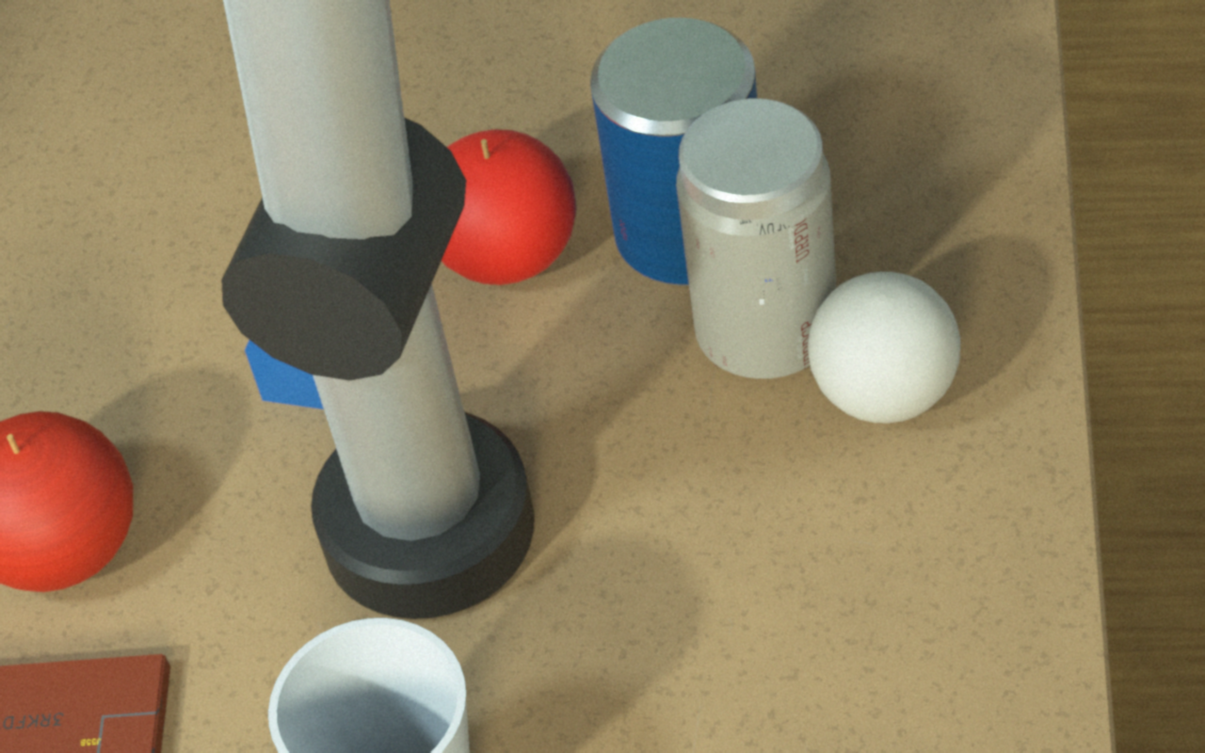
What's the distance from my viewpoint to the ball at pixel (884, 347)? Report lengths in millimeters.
around 1050mm
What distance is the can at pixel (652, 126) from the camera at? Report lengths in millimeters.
around 1079mm
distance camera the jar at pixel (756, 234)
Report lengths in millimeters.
around 1039mm
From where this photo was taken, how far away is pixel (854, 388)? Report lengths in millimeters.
around 1059mm
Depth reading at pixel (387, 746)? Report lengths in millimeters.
around 1000mm
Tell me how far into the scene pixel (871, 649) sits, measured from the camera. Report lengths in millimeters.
around 1025mm
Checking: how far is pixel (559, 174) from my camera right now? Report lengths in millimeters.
around 1143mm
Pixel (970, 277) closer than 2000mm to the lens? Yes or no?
yes
